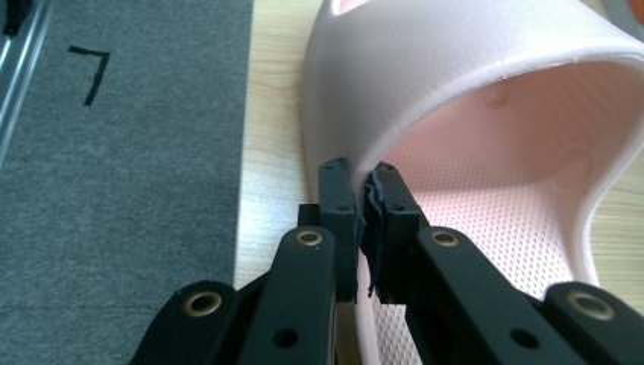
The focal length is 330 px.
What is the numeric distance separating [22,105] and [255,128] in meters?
1.042

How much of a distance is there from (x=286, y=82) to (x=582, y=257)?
17.1cm

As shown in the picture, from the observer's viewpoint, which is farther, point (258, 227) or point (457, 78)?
point (258, 227)

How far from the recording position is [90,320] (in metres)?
0.739

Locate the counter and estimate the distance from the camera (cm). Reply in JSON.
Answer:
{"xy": [271, 152], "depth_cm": 15.4}

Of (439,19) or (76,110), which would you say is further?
(76,110)

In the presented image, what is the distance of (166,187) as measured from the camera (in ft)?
2.816

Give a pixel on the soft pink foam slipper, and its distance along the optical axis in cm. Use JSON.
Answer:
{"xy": [486, 114], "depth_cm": 18.0}

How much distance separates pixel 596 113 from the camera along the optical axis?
138 mm

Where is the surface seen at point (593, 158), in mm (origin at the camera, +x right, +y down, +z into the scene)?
(126, -11, 152)

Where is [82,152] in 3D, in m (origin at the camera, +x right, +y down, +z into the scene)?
(-0.623, -0.078, 0.851)

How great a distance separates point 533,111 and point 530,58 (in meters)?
0.097

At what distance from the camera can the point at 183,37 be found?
1005 millimetres

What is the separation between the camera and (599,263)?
168mm

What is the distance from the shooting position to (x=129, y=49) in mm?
963

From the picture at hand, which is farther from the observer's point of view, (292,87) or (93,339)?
(93,339)

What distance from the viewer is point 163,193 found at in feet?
2.796

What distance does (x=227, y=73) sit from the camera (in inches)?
39.05

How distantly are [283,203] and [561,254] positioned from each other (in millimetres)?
139
